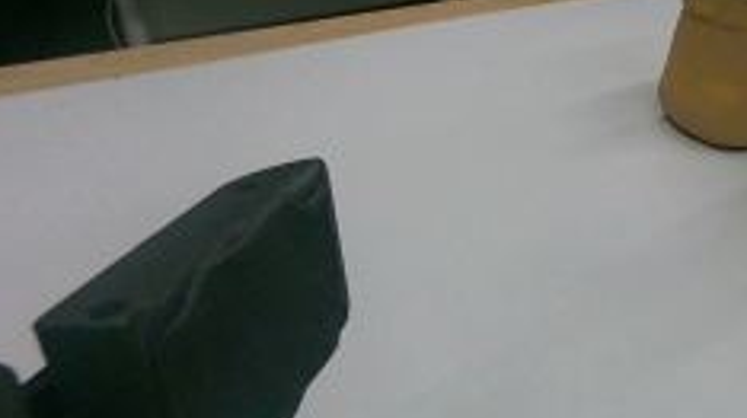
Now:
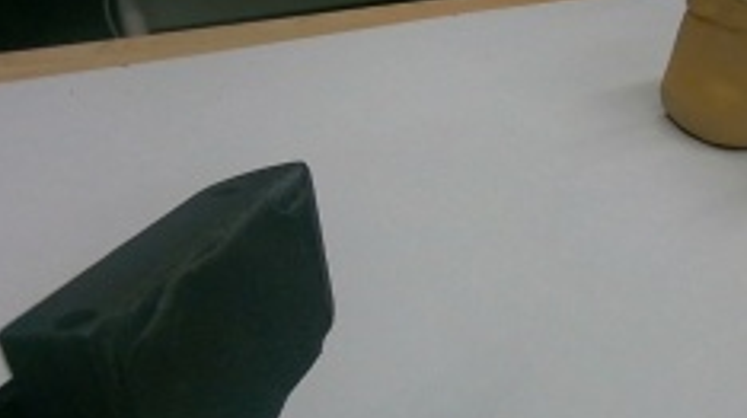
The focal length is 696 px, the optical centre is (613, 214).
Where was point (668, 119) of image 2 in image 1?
[667, 120]
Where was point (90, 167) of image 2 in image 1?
[84, 181]
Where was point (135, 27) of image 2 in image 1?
[138, 37]
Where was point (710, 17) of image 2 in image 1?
[706, 16]
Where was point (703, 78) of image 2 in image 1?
[701, 77]
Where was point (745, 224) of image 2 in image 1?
[746, 226]
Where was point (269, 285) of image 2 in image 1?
on the gripper
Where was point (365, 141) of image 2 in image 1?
[361, 149]
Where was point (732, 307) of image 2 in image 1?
[733, 311]
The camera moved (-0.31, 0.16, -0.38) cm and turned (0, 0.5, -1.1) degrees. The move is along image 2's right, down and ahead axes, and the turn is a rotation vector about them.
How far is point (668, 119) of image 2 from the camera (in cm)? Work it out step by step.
In image 1: (667, 120)
Lens distortion: small
Corrected for the turn = (667, 120) rotated by (0, -0.5, 1.1) degrees = (663, 121)
Parallax in x = 663 - 668 = -5 px, too small to triangulate
Depth: about 37.5 cm
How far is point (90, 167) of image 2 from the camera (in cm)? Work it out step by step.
In image 1: (84, 181)
Lens distortion: small
Corrected for the turn = (84, 181) rotated by (0, -0.5, 1.1) degrees = (75, 171)
Parallax in x = 75 - 90 = -15 px
Pixels from centre = 75 - 613 = -538 px
Depth = (focal length * move right - pixels from centre * move ahead) / parallax = (696 * (-0.31) - (-538) * (-0.38)) / (-15) = (-215.76 - 204.44) / (-15) = -420.2 / (-15) = 28.0 cm
